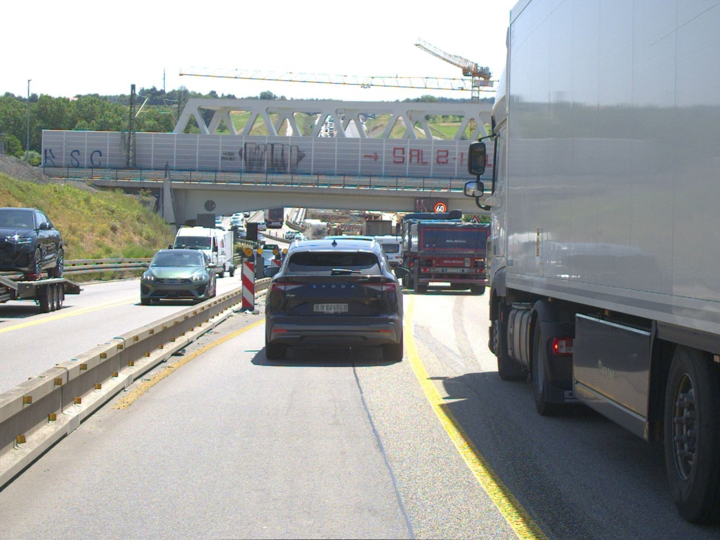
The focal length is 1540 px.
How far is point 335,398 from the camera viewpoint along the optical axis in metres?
15.5

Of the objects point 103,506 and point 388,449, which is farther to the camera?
point 388,449

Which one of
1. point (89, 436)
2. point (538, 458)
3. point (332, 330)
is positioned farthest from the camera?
point (332, 330)

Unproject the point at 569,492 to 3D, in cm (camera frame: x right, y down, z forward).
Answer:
(132, 140, 978)

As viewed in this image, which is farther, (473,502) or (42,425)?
(42,425)

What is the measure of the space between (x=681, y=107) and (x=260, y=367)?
11.4 m

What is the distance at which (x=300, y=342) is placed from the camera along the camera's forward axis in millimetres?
19050

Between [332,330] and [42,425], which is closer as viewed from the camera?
[42,425]

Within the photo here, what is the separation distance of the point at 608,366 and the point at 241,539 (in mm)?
3801

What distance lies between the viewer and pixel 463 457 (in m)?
11.3

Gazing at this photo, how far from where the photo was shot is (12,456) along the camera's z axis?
9733 millimetres

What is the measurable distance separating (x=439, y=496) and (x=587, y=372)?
3.68 metres

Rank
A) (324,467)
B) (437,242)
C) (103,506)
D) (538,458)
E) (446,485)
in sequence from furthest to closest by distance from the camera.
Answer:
(437,242), (538,458), (324,467), (446,485), (103,506)

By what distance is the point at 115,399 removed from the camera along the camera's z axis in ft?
46.9

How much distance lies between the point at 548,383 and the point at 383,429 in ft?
6.11

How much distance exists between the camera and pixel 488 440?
1233 cm

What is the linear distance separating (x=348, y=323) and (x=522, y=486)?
922 centimetres

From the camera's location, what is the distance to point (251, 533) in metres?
8.20

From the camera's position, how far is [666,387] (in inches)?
354

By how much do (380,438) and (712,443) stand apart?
165 inches

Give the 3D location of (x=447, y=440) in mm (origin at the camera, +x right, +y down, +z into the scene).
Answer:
(695, 1338, 12196)

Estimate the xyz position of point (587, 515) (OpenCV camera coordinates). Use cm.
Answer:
(130, 140, 889)

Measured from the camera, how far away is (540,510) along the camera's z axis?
357 inches
